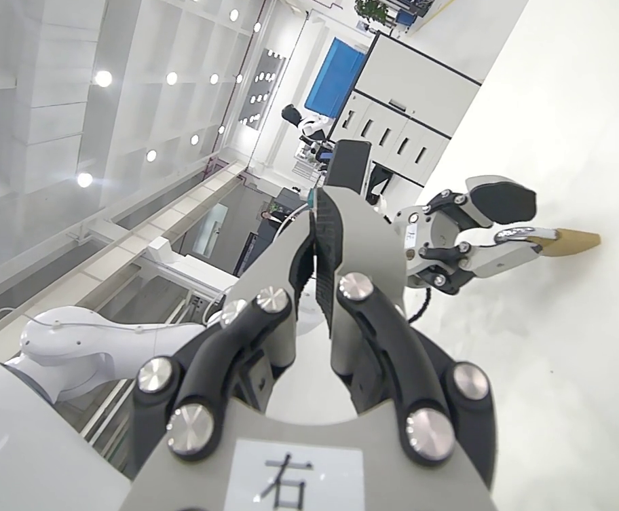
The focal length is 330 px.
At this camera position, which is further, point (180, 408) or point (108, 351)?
point (108, 351)

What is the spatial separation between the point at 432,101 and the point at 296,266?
2.183 meters

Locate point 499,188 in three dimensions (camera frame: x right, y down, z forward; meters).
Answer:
(0.144, -0.051, 0.246)

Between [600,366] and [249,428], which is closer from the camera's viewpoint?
[249,428]

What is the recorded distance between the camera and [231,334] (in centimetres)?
8.0

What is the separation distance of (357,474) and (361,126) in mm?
2159

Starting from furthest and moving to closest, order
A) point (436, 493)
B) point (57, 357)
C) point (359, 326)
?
point (57, 357), point (359, 326), point (436, 493)

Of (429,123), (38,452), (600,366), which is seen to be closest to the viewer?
(600,366)

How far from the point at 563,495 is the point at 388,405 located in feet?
0.700

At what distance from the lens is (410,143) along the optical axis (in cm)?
200.5

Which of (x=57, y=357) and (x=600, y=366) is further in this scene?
(x=57, y=357)

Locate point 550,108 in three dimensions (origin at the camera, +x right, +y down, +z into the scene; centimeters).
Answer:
(26.0, -15.6, 33.4)

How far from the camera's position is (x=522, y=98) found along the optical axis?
39.1 centimetres

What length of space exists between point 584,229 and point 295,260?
25.6 cm

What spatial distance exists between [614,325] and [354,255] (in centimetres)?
20.3

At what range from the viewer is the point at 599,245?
230mm

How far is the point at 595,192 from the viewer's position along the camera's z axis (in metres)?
0.246

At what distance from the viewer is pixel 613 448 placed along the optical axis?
17.9 cm

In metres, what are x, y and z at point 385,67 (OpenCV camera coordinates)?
(0.472, -1.147, 1.872)

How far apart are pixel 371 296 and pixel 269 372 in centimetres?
3.4

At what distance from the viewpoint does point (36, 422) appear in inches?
15.17

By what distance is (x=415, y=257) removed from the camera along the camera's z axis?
0.925 ft

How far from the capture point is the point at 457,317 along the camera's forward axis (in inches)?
14.74
